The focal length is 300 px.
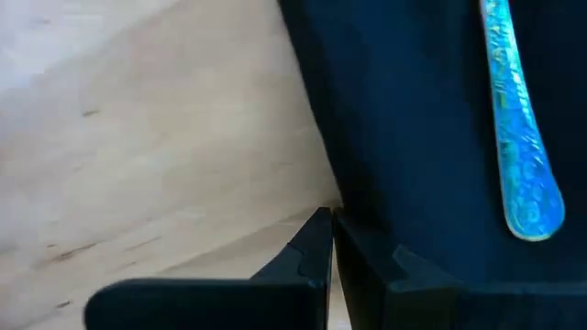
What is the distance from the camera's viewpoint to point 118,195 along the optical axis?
0.112 metres

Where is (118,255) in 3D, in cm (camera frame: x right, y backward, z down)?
(-7.0, -11.7, 3.5)

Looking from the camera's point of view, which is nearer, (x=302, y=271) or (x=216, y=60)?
(x=302, y=271)

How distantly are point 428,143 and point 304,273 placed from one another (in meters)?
0.068

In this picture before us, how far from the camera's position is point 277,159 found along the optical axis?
0.369ft

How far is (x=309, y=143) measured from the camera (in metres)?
0.112

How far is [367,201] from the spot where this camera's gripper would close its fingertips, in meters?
0.017

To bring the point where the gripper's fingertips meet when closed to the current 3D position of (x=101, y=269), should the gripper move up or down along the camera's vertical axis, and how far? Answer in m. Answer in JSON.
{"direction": "down", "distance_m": 0.021}

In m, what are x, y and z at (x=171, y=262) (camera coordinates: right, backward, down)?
(-0.050, -0.119, 0.038)

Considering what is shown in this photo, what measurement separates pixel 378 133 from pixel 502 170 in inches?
1.83

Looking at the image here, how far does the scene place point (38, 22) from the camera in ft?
0.321

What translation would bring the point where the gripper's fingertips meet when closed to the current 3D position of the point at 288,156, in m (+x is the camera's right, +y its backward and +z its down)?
(-0.013, -0.003, -0.023)

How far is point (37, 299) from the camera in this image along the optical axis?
11.9 centimetres

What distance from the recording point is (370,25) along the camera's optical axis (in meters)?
0.094

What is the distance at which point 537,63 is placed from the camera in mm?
97

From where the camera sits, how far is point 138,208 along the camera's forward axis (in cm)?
11.3

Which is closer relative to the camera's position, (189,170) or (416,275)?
(416,275)

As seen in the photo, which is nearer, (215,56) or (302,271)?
(302,271)

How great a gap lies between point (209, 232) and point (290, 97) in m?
0.061

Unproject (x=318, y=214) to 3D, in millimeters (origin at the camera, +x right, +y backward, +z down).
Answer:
(7, -93, 15)

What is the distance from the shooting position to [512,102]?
3.84 inches

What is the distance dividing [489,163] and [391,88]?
4.5 centimetres

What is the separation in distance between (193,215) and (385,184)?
0.239ft

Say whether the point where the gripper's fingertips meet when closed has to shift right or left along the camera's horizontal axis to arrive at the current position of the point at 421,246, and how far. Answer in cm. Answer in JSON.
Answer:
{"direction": "right", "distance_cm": 3.4}

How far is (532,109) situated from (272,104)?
88 mm
